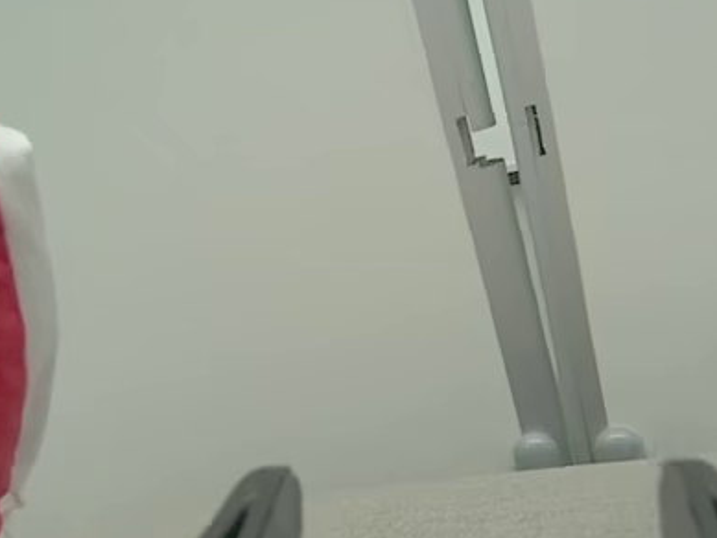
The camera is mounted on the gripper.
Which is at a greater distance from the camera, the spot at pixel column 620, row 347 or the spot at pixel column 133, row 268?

the spot at pixel column 133, row 268

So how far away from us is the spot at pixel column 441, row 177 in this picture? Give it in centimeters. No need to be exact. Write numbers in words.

seventy-one centimetres

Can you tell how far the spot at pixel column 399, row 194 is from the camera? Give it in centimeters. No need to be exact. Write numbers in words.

seventy-three centimetres

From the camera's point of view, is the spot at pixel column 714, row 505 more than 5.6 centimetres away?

yes

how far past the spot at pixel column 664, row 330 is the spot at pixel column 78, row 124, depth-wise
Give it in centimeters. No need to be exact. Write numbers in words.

eleven centimetres

